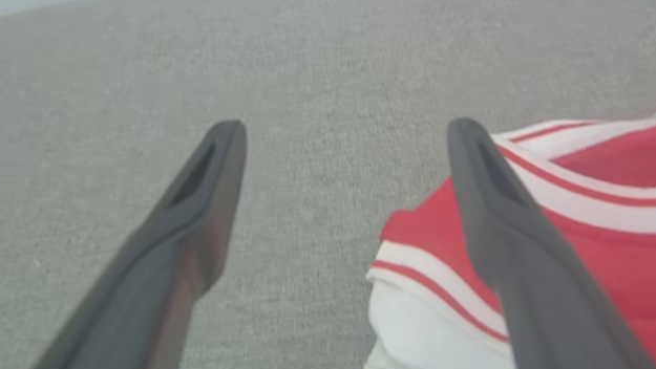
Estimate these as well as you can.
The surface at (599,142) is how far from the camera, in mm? 226 mm
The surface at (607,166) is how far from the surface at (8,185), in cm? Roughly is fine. 31 cm
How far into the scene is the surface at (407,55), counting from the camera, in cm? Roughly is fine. 31 cm
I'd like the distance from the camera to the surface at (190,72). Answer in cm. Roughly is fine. 33 cm
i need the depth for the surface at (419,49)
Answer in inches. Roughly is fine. 12 in
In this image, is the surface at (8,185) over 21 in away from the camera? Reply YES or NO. NO
